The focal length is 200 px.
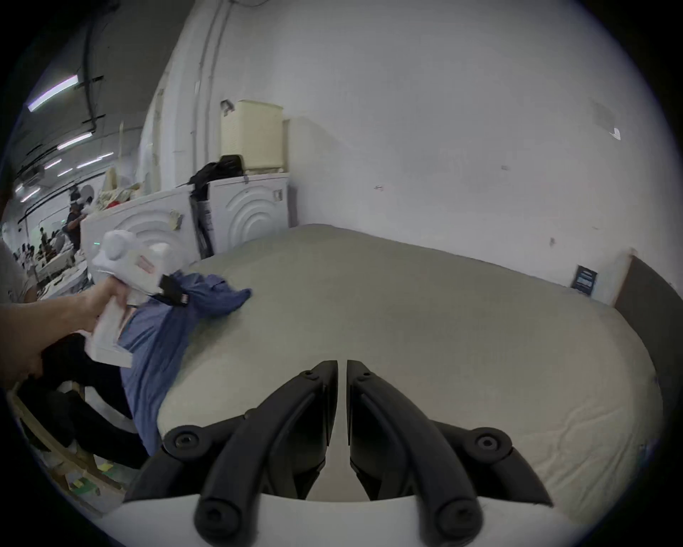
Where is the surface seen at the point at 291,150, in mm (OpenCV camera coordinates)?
(-354, -877, 1244)

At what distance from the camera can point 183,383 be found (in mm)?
262

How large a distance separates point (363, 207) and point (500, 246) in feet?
2.582

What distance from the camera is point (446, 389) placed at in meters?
0.274

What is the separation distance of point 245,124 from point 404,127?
0.895m

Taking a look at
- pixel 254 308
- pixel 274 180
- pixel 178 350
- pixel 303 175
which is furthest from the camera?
pixel 303 175

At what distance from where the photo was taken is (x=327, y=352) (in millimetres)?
362

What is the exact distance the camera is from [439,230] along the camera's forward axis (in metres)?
0.949

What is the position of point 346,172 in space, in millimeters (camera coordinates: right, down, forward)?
(28, -601, 1110)

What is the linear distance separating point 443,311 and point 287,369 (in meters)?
0.391

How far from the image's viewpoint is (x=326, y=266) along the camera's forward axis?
71.0cm

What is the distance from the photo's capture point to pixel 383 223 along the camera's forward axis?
3.638 feet

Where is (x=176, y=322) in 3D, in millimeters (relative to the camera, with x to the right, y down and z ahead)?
(-327, 97, 307)

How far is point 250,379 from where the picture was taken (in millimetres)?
299

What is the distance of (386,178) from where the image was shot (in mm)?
997

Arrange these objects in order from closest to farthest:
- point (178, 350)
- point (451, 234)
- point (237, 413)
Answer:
1. point (237, 413)
2. point (178, 350)
3. point (451, 234)

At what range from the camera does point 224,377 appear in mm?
293

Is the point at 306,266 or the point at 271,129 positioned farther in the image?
the point at 271,129

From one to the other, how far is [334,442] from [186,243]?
983 millimetres

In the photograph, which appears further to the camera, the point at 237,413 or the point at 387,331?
the point at 387,331

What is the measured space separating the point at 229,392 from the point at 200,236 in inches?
35.51

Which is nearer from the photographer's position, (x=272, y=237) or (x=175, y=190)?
(x=175, y=190)

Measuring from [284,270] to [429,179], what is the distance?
0.808 metres
